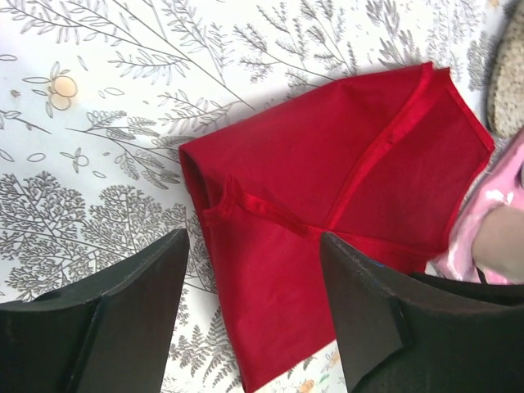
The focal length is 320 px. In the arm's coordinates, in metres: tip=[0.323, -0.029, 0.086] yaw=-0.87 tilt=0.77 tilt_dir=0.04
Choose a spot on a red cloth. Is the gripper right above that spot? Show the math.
Red cloth: pixel (370, 159)
Where the gripper would land: (207, 206)
Gap right in the picture ≈ 0.146 m
Gap up in the picture ≈ 0.016 m
Picture right, in the arm's axes = (cos(yaw), sin(yaw)) = (cos(-0.87), sin(-0.87)) = (0.645, -0.764)
Picture up, in the arm's axes = (-sin(yaw), cos(yaw)) = (0.764, 0.645)
Move = gap right × picture right + gap up × picture up = 0.146 × (0.645, -0.764) + 0.016 × (0.764, 0.645) = (0.106, -0.101) m
Target = tip + move = (0.323, -0.029) + (0.106, -0.101) = (0.429, -0.130) m
Distance to move = √(0.106² + (-0.101)²) = 0.146 m
Lined up (within 0.02 m)? 0.146 ≥ 0.02, so no
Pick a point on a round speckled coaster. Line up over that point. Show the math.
Round speckled coaster: pixel (506, 86)
Where the gripper would land: (207, 206)
Gap right in the picture ≈ 0.325 m
Gap up in the picture ≈ 0.078 m
Picture right, in the arm's axes = (cos(yaw), sin(yaw)) = (cos(-0.87), sin(-0.87)) = (0.645, -0.764)
Picture up, in the arm's axes = (-sin(yaw), cos(yaw)) = (0.764, 0.645)
Move = gap right × picture right + gap up × picture up = 0.325 × (0.645, -0.764) + 0.078 × (0.764, 0.645) = (0.269, -0.198) m
Target = tip + move = (0.323, -0.029) + (0.269, -0.198) = (0.592, -0.227) m
Distance to move = √(0.269² + (-0.198)²) = 0.334 m
Lined up before moving (within 0.02 m)? 0.334 ≥ 0.02, so no
